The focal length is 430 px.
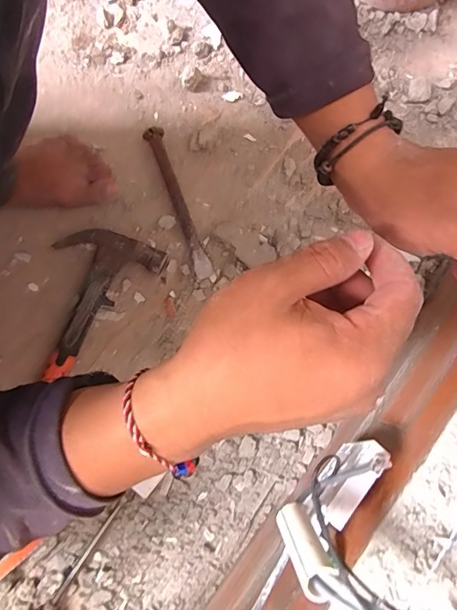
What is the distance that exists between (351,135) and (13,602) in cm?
54.1

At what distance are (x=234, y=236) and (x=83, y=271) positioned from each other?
190 millimetres

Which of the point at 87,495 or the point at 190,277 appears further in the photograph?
the point at 190,277

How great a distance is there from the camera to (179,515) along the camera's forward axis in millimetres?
483

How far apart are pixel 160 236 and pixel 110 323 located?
0.123 metres

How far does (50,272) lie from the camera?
521 mm

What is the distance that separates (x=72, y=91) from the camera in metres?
0.558

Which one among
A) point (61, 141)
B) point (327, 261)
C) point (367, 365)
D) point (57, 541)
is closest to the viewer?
point (367, 365)

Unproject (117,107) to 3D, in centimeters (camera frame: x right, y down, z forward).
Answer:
(-15.3, -27.1, 56.0)

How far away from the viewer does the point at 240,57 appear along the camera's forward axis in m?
0.272

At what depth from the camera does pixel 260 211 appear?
21.50 inches

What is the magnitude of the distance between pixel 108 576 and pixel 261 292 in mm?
425

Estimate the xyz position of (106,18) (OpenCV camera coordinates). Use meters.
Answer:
(-0.175, -0.409, 0.571)

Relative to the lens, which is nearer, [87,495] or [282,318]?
[282,318]

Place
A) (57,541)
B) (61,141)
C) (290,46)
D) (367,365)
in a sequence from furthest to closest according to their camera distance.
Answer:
(61,141), (57,541), (290,46), (367,365)

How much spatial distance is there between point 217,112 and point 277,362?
484mm

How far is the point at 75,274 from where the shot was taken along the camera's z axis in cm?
52.1

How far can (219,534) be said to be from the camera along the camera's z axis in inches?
19.17

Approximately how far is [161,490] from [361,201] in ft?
1.259

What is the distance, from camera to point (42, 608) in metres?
0.452

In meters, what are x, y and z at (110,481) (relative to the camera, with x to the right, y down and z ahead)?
(-0.055, 0.081, 0.206)

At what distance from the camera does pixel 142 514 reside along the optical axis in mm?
481
